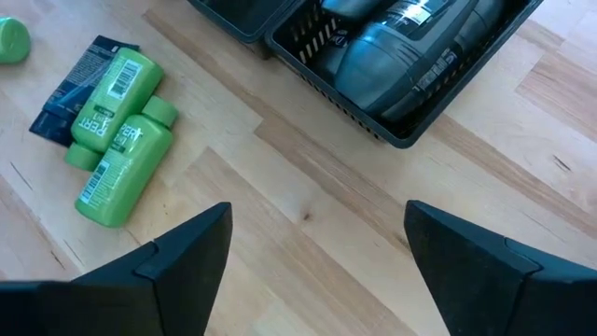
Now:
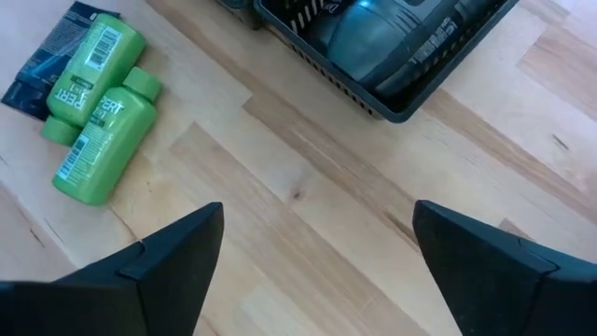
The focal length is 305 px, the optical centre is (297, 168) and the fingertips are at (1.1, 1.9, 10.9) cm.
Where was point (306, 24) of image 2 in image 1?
[313, 54]
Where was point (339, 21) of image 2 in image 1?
[345, 53]
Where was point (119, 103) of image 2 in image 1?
[139, 130]
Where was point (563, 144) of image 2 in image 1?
[565, 165]
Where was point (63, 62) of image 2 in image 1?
[87, 92]
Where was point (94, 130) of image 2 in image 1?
[115, 156]
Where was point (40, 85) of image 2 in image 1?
[64, 114]
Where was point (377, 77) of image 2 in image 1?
[382, 105]
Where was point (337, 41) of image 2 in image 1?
[343, 72]
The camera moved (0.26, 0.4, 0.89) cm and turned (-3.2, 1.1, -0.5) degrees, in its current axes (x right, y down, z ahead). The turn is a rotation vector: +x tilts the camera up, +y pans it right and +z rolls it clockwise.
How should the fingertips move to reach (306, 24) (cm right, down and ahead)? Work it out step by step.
In image 1: (313, 54)
Lens distortion: small, but the point shifts too little to triangulate reliably
Estimated depth ≈ 21.6 cm
Right of the camera = (x - centre x) · depth / focal length = (306 - 297) · 21.6 / 305 = 0.6 cm
Down from the camera = (y - centre y) · depth / focal length = (24 - 168) · 21.6 / 305 = -10.2 cm
Offset = (right, down, depth) - fingertips = (0.6, -10.2, 21.6) - (1.1, 1.9, 10.9) = (-0.5, -12.1, 10.7) cm
Between the fingers? no
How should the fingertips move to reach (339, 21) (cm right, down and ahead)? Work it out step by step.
In image 1: (345, 53)
Lens distortion: small, but the point shifts too little to triangulate reliably
Estimated depth ≈ 16.9 cm
Right of the camera = (x - centre x) · depth / focal length = (339 - 297) · 16.9 / 305 = 2.3 cm
Down from the camera = (y - centre y) · depth / focal length = (21 - 168) · 16.9 / 305 = -8.1 cm
Offset = (right, down, depth) - fingertips = (2.3, -8.1, 16.9) - (1.1, 1.9, 10.9) = (1.2, -10.0, 6.0) cm
Between the fingers? no
